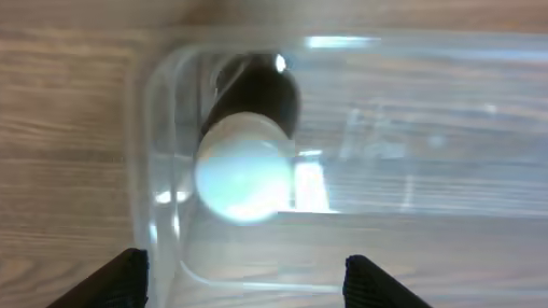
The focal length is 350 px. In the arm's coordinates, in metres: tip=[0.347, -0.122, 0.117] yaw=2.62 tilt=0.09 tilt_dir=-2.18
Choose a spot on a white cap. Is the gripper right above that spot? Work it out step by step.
White cap: pixel (243, 166)
Where the gripper would land: (242, 122)
Offset right in the image ≈ 0.001 m
Offset up in the image ≈ 0.025 m (measured in the arm's xy plane; from this camera angle, the point appears below the landing spot)
Image right, in the arm's axes = (cos(yaw), sin(yaw)) = (cos(2.62), sin(2.62)) = (-0.867, 0.498)
Image up, in the arm's axes = (-sin(yaw), cos(yaw)) = (-0.498, -0.867)
Move = offset right * image right + offset up * image up = 0.001 * (-0.867, 0.498) + 0.025 * (-0.498, -0.867) = (-0.013, -0.021) m
Goal = tip + move = (0.347, -0.122) + (-0.013, -0.021) = (0.334, -0.143) m
Distance to move = sqrt((-0.013)^2 + (-0.021)^2) = 0.025 m
Lined up (within 0.02 m)? 0.025 >= 0.02, so no
